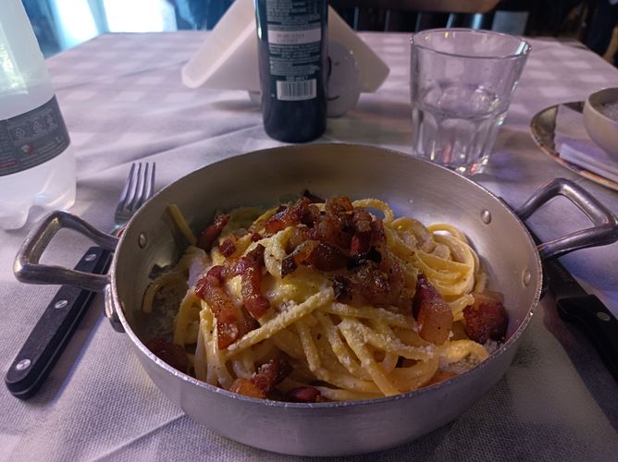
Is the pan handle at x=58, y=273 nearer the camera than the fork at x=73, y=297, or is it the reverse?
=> the pan handle
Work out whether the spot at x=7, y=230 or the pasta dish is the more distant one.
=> the spot at x=7, y=230
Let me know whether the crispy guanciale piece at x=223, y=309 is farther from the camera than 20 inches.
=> no
